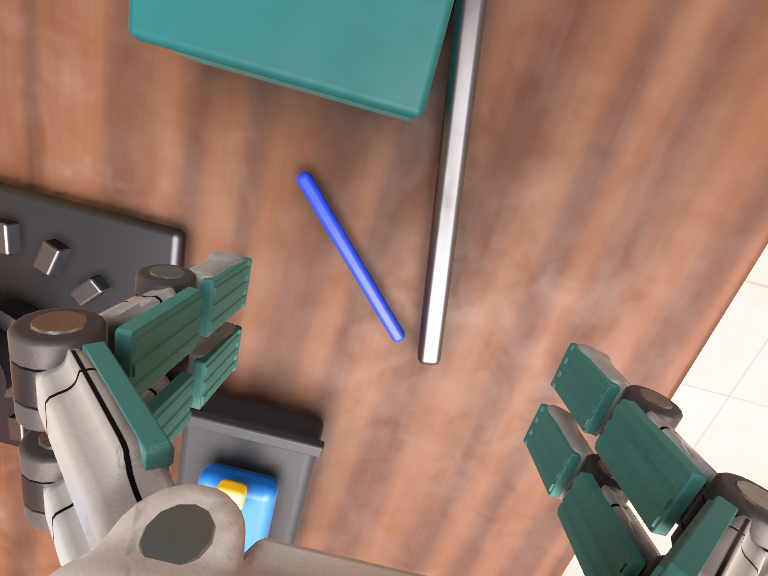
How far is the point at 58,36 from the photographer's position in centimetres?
22.1

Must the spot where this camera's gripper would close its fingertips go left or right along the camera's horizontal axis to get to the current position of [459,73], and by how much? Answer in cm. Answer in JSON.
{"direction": "right", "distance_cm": 3.5}

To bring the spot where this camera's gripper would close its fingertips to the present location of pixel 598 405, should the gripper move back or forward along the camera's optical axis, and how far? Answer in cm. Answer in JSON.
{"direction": "back", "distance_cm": 2.9}

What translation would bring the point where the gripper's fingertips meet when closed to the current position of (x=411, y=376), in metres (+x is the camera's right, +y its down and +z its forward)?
(0.016, 0.041, 0.137)

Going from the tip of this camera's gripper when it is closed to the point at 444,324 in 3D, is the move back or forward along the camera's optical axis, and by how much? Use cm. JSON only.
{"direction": "forward", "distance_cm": 10.7}

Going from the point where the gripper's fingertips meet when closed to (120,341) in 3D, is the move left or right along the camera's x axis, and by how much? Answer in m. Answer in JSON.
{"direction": "left", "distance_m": 0.060}

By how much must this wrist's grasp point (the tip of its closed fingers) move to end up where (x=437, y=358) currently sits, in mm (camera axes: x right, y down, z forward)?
(32, 23, 114)

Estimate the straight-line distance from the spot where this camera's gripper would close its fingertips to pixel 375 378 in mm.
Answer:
146

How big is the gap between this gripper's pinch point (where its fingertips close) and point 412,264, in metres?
0.117

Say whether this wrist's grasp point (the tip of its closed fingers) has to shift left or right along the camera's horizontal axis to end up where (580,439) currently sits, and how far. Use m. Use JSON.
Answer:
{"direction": "right", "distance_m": 0.064}

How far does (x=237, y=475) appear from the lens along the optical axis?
265 millimetres

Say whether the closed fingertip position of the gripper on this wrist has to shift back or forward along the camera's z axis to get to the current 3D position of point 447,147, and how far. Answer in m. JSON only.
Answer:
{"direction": "forward", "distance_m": 0.069}

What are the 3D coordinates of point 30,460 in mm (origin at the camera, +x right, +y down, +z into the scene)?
(-72, 35, 77)

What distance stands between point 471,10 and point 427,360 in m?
0.204

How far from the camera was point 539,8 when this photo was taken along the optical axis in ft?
0.671

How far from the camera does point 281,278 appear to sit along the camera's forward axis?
0.864 feet

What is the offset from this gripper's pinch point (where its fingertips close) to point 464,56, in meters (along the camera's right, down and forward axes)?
(0.037, -0.148, 0.053)

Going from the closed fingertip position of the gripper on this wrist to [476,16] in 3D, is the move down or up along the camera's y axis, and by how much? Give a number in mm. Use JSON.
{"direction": "up", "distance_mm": 165}
